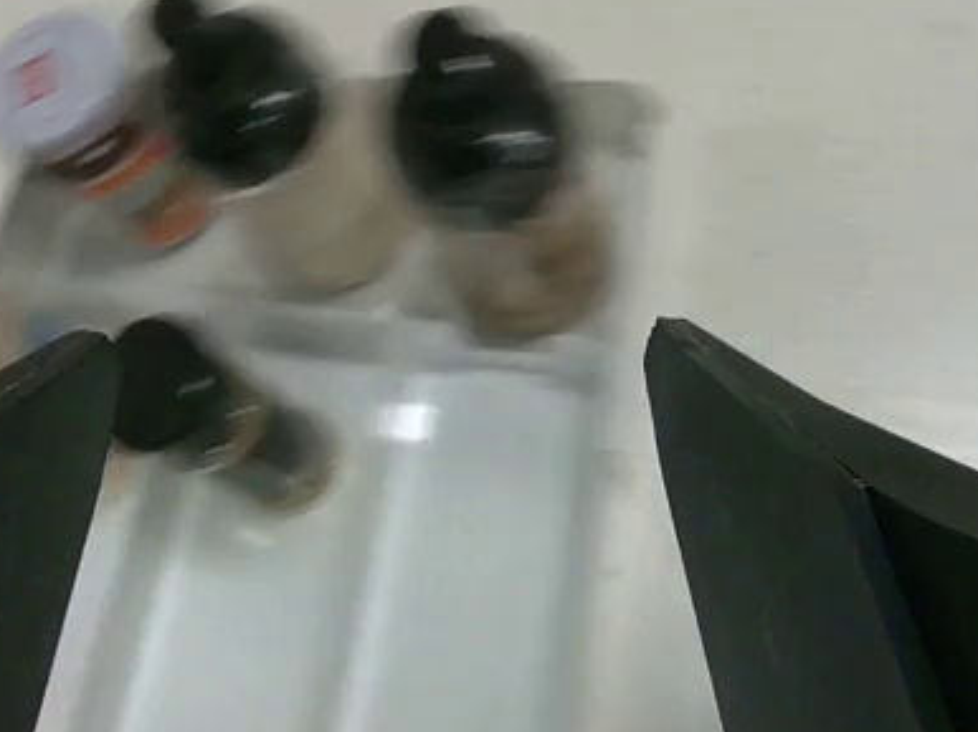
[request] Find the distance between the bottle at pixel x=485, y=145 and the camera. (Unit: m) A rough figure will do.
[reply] Roughly 0.28 m from the viewpoint.
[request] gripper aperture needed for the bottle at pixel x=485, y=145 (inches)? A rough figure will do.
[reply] Close to 2 in.
